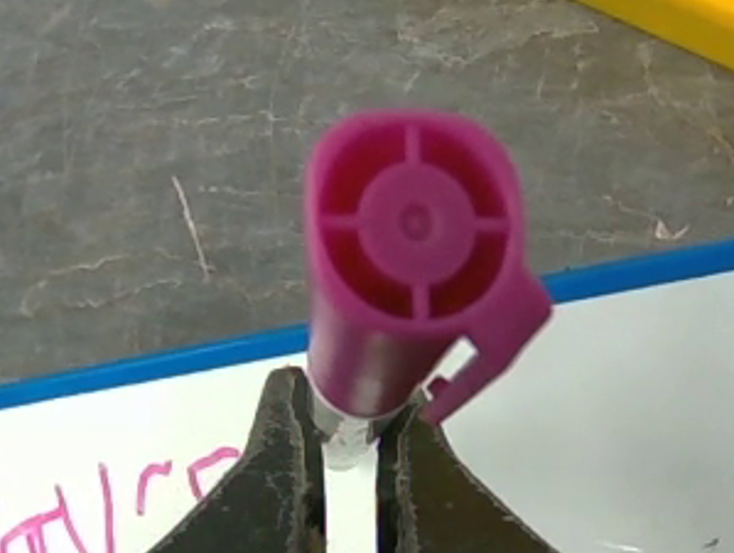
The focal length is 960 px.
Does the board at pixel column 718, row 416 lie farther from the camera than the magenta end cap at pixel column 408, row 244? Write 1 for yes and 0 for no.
1
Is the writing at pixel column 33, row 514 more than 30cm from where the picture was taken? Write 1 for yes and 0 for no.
0
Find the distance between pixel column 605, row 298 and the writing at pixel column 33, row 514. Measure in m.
0.153m
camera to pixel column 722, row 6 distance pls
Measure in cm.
31.7cm
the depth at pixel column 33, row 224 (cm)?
50.8cm
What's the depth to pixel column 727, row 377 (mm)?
187mm
